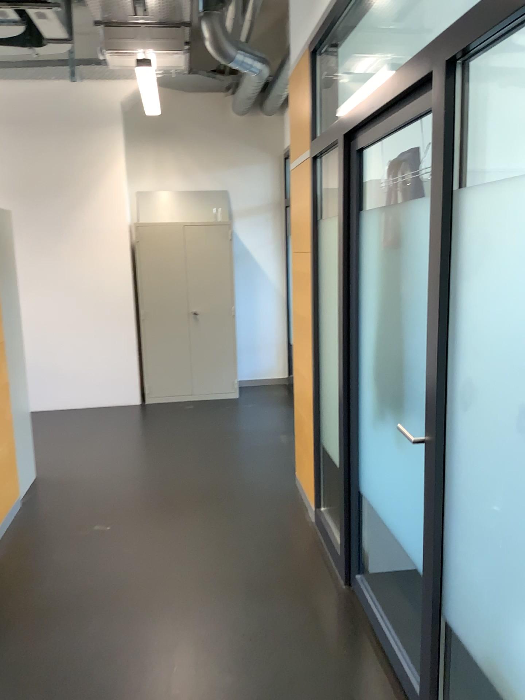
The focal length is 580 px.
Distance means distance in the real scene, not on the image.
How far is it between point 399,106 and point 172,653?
2.21 m

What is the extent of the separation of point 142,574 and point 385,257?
1.96 m

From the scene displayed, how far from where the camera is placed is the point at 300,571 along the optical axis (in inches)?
115

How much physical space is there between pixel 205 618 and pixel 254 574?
1.34 ft

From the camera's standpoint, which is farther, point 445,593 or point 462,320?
point 445,593

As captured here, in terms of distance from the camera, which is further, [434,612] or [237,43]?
[237,43]

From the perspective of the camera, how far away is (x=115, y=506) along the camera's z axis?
370 centimetres

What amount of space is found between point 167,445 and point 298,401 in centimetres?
166

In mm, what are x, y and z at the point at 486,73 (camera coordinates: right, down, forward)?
(1383, -1647, 3578)

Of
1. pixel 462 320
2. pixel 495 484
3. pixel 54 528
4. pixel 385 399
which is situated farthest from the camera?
pixel 54 528

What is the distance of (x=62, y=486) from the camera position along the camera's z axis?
399 centimetres

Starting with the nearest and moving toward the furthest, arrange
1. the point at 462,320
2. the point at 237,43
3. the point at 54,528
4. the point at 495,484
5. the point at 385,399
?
the point at 495,484, the point at 462,320, the point at 385,399, the point at 54,528, the point at 237,43

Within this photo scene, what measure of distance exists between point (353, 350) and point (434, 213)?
103 centimetres

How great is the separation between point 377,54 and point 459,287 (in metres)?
2.51

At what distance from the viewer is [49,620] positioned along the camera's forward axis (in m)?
2.56

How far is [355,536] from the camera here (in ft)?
8.89

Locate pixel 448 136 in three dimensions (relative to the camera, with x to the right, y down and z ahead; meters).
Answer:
(0.49, -0.54, 1.53)

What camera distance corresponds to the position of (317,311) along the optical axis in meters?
3.19

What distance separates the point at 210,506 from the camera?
12.1 ft

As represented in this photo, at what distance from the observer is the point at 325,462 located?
3.15 m

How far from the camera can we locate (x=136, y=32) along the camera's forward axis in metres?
4.43

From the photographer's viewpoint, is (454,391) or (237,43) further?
(237,43)

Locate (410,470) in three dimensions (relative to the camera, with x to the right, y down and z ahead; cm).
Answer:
(52, 45, 203)
